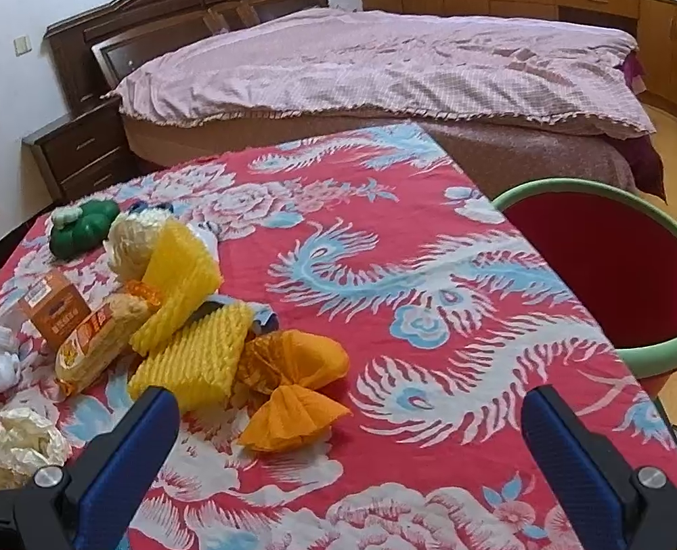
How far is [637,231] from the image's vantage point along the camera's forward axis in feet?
1.170

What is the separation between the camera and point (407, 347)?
0.770 feet

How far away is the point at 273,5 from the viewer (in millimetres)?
2317

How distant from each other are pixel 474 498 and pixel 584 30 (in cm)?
213.3

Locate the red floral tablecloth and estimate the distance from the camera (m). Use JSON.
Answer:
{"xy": [414, 274], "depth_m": 0.281}

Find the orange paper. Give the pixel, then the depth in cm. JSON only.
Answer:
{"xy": [293, 389], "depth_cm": 20.2}

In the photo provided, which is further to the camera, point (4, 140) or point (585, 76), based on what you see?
point (4, 140)

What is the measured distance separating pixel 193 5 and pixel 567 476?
2.623 metres

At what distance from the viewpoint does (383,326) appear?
25.0 centimetres

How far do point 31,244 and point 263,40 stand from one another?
177.9 centimetres

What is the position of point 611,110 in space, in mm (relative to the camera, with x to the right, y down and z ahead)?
(508, -308, 610)

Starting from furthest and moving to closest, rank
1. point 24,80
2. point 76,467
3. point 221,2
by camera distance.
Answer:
point 221,2 > point 24,80 > point 76,467

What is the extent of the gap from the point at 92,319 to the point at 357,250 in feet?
0.660

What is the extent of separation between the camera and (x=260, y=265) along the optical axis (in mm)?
320

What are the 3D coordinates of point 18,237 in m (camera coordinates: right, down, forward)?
(-1.623, -0.185, 1.645)

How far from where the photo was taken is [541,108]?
2.254 ft

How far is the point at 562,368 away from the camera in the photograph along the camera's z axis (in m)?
0.201

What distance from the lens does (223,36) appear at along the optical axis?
1928 mm

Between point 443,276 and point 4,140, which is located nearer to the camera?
point 443,276
